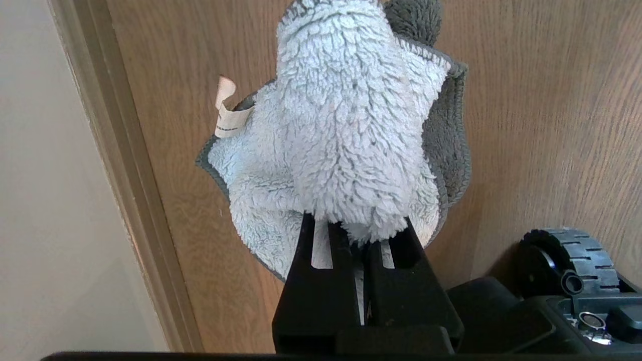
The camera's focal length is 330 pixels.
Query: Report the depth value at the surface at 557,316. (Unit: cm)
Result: 33.5 cm
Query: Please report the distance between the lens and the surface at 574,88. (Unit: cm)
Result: 43.5 cm
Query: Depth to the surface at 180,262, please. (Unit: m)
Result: 0.548 m
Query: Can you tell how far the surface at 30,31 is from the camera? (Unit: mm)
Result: 303 mm
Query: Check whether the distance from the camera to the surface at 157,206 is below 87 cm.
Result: yep
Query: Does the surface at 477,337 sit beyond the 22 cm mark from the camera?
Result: yep
